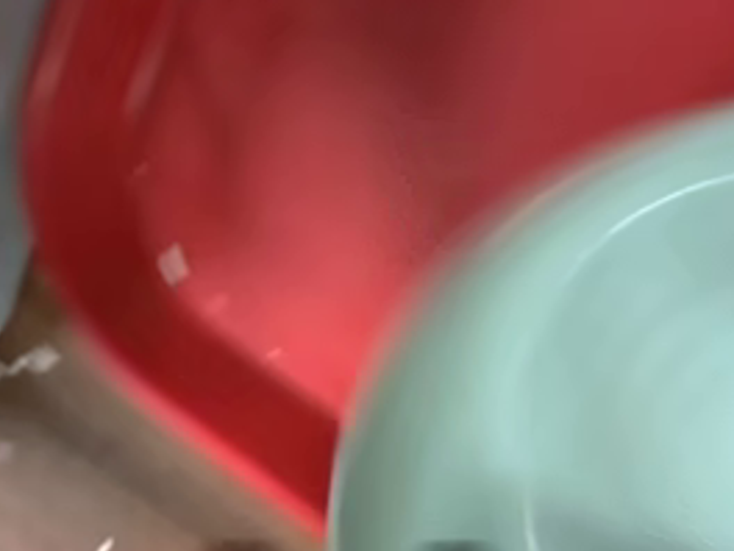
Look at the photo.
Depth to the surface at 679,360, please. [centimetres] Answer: 12.1
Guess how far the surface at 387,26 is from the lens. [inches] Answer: 5.8
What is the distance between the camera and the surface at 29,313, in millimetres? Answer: 199
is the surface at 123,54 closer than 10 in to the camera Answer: yes
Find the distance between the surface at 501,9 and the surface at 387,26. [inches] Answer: 0.8
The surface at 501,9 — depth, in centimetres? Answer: 14.1
